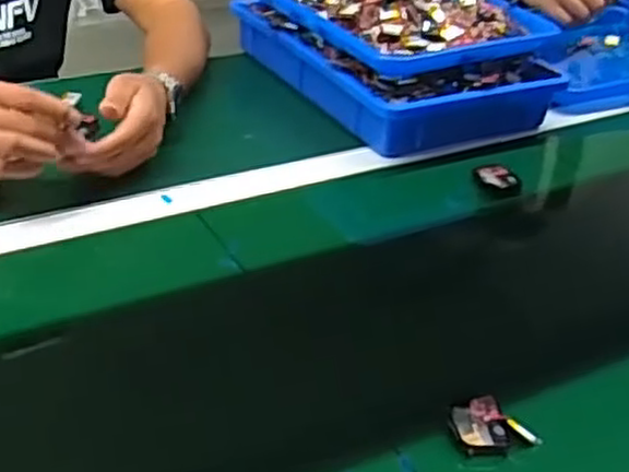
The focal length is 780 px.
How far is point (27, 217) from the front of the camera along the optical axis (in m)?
0.682

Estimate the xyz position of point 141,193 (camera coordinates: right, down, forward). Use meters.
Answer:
(-0.163, -0.039, 0.718)

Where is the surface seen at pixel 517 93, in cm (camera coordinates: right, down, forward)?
(21.2, -15.1, 87.3)

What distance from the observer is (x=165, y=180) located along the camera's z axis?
73.9 cm

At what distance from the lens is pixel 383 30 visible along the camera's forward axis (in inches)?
33.97

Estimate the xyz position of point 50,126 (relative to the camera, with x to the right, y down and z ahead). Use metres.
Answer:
(-0.220, -0.091, 0.632)

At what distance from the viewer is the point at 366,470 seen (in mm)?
495

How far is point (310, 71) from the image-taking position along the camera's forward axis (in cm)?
90.6

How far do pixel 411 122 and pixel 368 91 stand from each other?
54 millimetres

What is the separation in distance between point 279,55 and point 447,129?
0.238 metres

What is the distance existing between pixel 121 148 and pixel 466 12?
0.449 meters

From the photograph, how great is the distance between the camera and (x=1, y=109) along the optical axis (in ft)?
2.019

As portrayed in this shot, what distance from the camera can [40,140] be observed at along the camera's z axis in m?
0.628

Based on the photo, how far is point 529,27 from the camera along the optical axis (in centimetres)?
89.8

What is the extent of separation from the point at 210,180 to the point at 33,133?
0.182m

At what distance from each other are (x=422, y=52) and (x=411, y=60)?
0.021 m

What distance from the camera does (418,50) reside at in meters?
0.846

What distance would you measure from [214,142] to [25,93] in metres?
0.224
